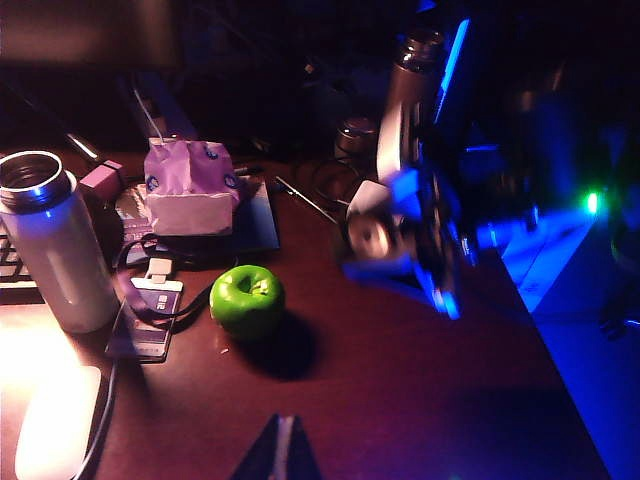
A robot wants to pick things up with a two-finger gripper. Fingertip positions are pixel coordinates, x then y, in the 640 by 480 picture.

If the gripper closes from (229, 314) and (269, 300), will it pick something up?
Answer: No

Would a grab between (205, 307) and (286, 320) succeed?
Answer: Yes

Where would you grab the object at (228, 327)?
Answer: [[206, 307], [289, 301]]

